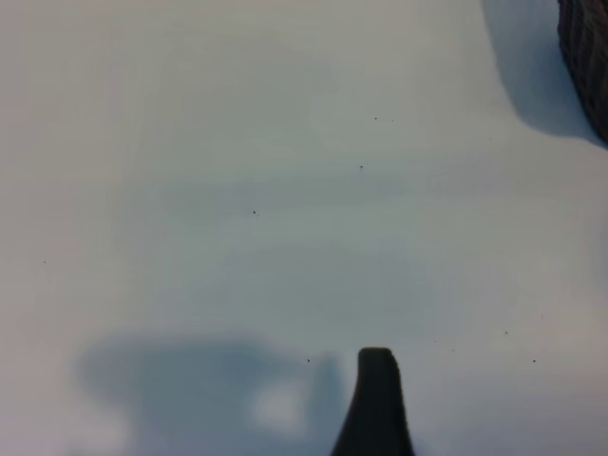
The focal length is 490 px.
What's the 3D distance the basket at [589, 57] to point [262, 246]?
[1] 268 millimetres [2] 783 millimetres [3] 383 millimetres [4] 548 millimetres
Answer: [1]
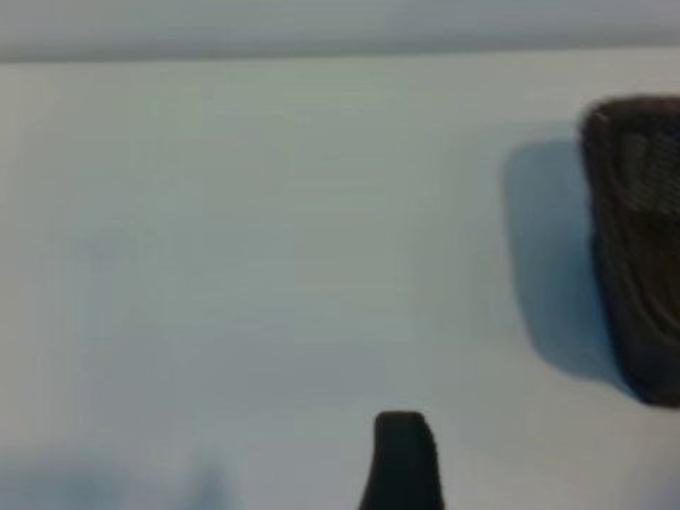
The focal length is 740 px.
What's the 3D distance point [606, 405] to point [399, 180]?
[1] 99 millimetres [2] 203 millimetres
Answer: [2]
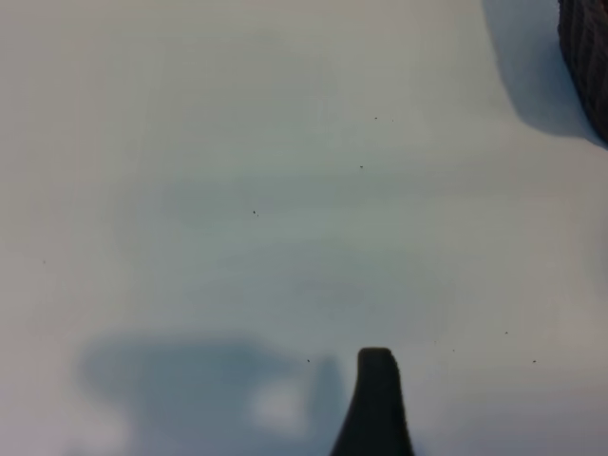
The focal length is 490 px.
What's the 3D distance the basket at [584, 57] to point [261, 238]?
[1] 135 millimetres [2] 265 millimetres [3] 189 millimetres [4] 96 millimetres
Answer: [2]
